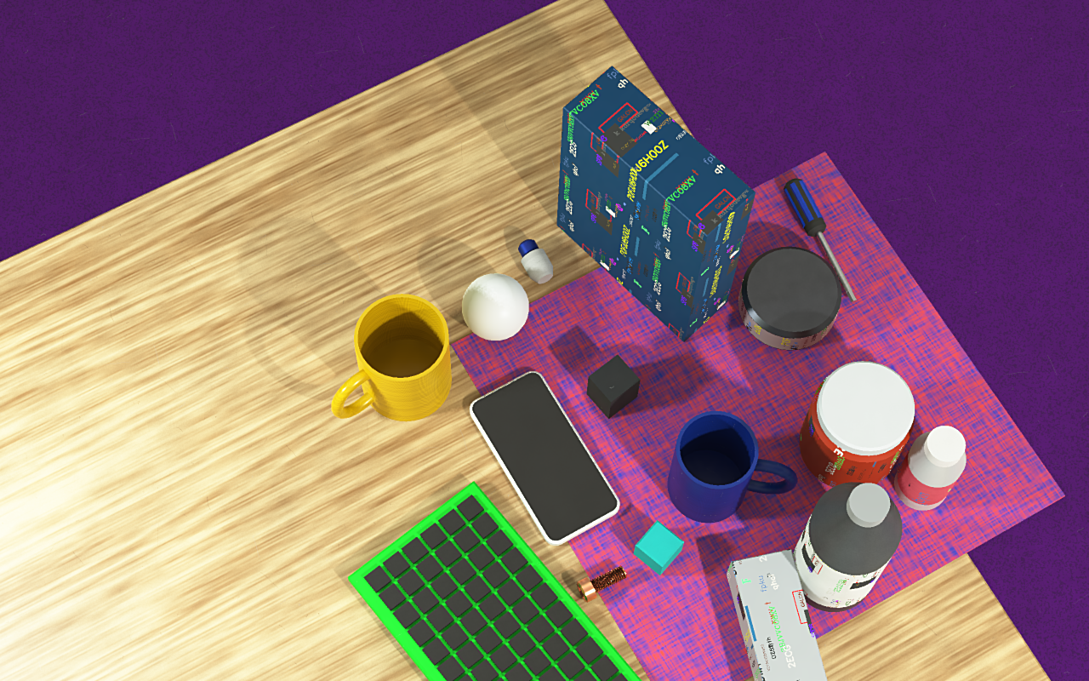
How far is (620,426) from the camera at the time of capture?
1.656 meters

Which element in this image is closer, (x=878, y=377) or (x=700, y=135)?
(x=878, y=377)

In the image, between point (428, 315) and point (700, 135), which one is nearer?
point (428, 315)

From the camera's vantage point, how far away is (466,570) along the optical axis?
1589mm

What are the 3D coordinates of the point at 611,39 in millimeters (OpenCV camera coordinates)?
(61, -274, 1800)

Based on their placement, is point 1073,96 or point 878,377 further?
point 1073,96

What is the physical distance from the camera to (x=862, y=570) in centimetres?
148.5

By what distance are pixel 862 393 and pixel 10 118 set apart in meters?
1.517

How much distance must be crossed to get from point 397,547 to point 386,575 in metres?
0.026

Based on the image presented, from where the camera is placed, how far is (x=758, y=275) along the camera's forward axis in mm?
1673

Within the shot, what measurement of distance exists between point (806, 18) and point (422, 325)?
128.6 cm

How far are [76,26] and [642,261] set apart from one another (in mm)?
1372

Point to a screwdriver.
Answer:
[813,224]

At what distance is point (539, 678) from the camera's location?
5.108 ft

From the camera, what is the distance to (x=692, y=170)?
4.962 feet

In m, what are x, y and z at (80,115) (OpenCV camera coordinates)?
(-0.630, -0.306, 2.679)

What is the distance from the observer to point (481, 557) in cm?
159.4

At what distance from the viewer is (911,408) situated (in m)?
1.562

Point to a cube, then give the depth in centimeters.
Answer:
[658,547], 158.7 centimeters
